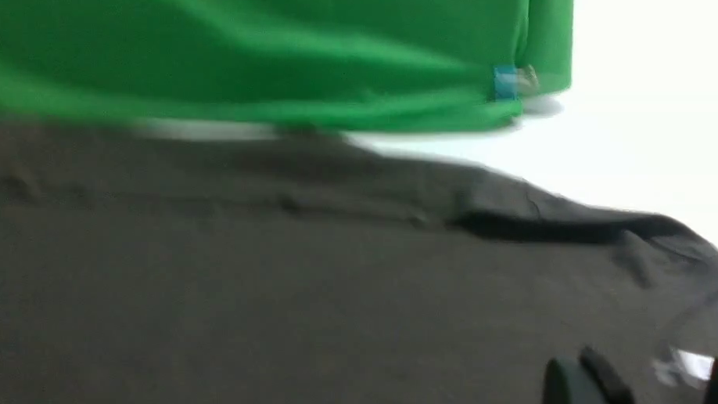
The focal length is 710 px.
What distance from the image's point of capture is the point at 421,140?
2.145 feet

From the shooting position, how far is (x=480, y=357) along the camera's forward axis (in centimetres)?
39.0

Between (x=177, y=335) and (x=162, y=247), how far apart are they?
0.334 feet

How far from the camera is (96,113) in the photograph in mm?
698

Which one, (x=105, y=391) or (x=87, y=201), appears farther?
(x=87, y=201)

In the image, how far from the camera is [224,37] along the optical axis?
65.8cm

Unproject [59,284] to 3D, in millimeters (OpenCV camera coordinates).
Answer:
(-191, 53, 461)

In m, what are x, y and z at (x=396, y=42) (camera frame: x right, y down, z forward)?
(0.035, -0.146, 0.656)

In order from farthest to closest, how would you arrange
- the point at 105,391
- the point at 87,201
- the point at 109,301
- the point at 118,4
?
the point at 118,4 → the point at 87,201 → the point at 109,301 → the point at 105,391

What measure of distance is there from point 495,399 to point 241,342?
0.147 m

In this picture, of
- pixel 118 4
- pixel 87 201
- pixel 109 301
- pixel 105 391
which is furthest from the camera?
pixel 118 4

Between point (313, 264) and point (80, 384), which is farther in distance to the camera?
point (313, 264)

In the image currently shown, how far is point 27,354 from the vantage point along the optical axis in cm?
40.5

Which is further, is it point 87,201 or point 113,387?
point 87,201

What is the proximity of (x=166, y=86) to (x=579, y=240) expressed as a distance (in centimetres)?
41.0

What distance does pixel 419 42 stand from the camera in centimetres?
65.5

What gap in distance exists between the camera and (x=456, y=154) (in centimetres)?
62.2

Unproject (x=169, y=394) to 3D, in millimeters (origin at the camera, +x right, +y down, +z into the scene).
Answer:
(-98, 100, 371)

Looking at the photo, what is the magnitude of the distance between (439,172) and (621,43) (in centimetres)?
47.7

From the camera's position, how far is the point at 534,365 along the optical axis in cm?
38.1

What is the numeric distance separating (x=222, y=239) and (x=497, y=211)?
0.655 feet

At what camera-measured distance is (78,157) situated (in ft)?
2.033

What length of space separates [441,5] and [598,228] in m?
0.260
